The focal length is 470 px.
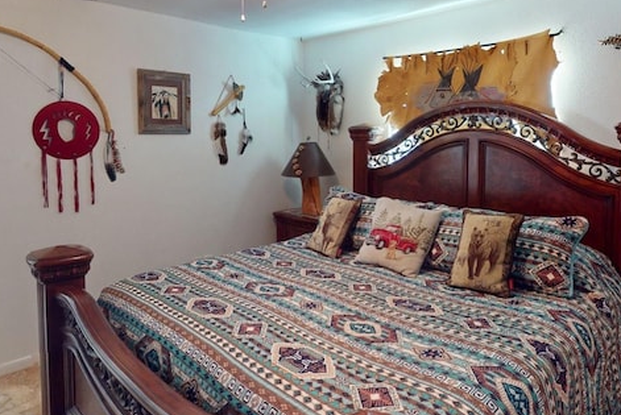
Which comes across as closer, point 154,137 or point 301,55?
point 154,137

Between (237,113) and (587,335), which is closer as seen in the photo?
(587,335)

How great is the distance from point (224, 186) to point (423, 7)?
2.02 m

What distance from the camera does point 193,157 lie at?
12.0 ft

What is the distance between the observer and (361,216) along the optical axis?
2.84 meters

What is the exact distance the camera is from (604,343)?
6.14ft

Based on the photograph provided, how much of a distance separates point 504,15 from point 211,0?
72.0 inches

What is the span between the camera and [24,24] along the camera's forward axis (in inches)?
110

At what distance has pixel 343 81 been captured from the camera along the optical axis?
3.85m

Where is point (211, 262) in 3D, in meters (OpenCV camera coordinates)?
(-0.52, 0.29, 2.55)

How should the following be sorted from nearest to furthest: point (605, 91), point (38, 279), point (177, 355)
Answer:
point (177, 355)
point (38, 279)
point (605, 91)

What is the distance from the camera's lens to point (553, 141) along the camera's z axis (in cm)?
255

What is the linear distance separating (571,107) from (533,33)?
499mm

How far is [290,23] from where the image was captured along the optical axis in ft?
11.5

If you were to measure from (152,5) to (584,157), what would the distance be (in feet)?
9.19

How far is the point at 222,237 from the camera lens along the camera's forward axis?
12.8 feet

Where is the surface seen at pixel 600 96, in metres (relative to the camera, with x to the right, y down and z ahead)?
(1.57, -0.60, 2.49)

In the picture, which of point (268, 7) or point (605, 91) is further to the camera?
point (268, 7)

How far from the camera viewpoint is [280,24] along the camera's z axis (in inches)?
140

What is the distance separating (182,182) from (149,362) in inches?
83.4

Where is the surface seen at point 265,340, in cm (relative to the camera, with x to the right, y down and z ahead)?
(-15, 44, 159)

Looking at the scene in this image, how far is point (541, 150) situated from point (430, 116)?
2.42ft

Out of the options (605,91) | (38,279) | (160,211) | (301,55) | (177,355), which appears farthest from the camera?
(301,55)
